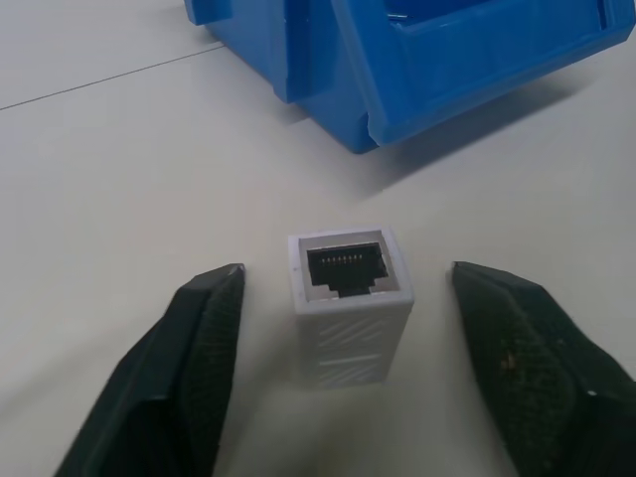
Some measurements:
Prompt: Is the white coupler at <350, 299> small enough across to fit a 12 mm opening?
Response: no

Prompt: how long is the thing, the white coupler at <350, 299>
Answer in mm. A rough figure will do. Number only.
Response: 35

